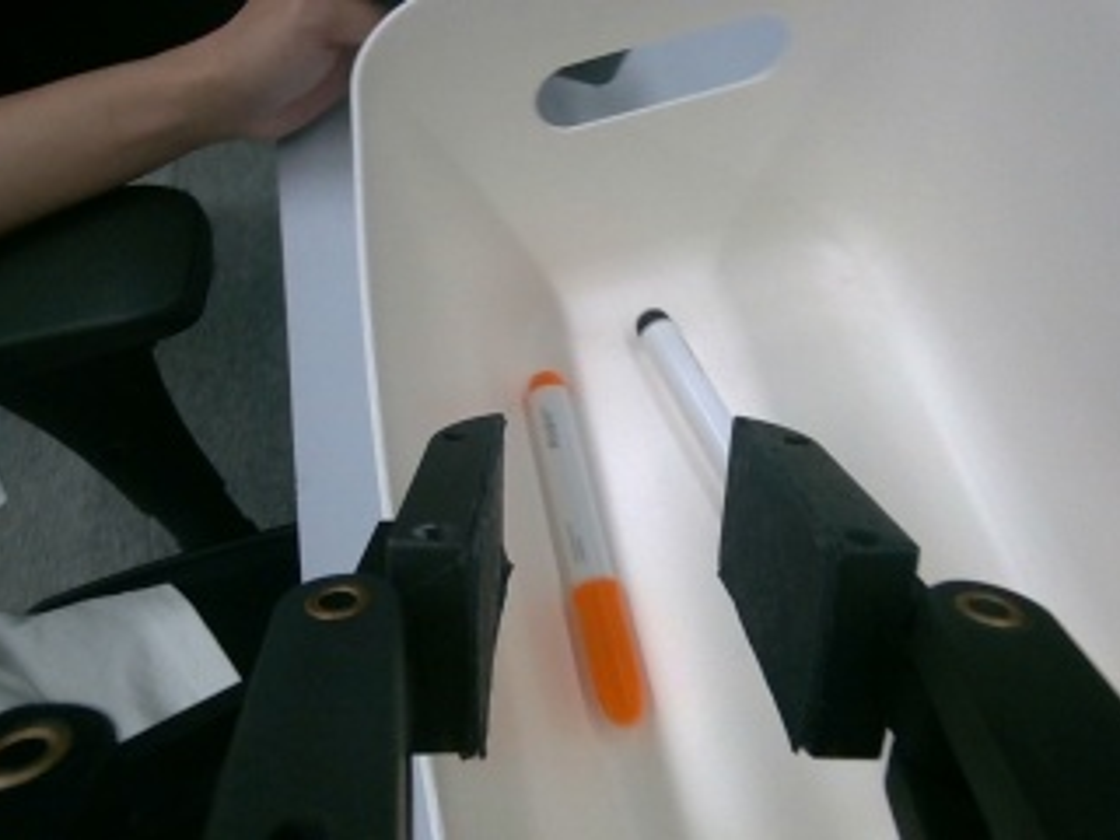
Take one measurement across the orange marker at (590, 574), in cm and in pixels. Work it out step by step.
Physical span ≈ 13.0 cm
Edges: (537, 377), (630, 721)
Span in pixels = √((630 - 537)² + (721 - 377)²) = 356 px
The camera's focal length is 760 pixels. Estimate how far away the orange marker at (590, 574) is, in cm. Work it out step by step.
Distance = focal length · physical span / span in pixels = 760 · 13.0 / 356 = 27.8 cm
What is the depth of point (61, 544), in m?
1.110
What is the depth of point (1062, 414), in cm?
23.3
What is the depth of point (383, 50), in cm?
20.9
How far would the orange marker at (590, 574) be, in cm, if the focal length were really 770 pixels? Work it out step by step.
Distance = focal length · physical span / span in pixels = 770 · 13.0 / 356 = 28.1 cm
